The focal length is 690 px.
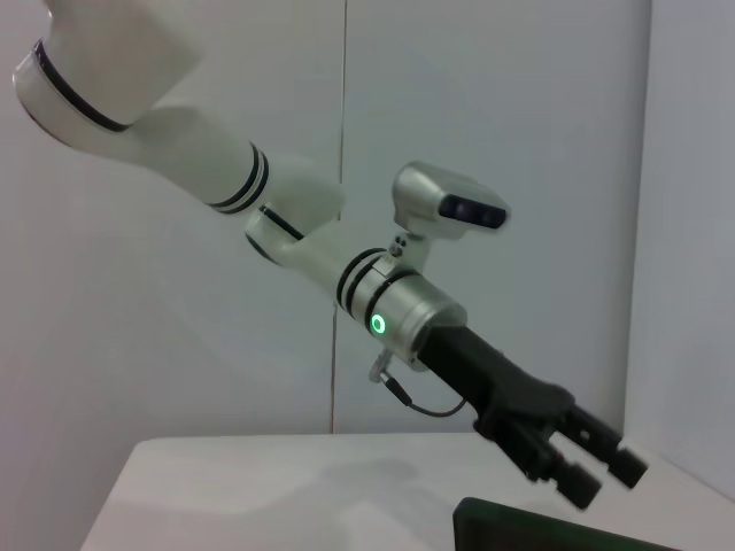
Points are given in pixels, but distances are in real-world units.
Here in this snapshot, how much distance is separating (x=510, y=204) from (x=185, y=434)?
44.8 cm

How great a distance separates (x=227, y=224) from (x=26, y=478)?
351 millimetres

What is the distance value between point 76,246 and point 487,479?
1.598 ft

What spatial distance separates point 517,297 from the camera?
81.4 centimetres

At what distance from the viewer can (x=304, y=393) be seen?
791 mm

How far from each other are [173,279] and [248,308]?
8.5 centimetres

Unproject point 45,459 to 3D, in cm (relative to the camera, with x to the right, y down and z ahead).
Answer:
(-35.7, 19.7, 76.0)

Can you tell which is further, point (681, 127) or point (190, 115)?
point (681, 127)

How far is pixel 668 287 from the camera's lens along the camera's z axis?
2.485 feet

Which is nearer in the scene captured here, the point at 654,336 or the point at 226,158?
the point at 226,158

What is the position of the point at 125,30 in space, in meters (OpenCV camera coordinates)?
(-0.129, -0.128, 0.363)

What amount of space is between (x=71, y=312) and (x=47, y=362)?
0.059m

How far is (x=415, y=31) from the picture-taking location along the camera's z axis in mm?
751

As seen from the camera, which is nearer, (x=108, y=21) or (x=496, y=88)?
(x=108, y=21)

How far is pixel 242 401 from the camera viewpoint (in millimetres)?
782

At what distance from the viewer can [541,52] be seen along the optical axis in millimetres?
775

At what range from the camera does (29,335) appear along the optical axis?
2.420 feet

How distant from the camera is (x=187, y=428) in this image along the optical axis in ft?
2.550

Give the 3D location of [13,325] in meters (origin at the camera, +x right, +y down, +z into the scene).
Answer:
(-0.378, 0.050, 0.734)

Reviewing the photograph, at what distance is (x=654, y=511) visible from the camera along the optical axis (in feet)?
2.136

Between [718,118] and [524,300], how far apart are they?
275 millimetres
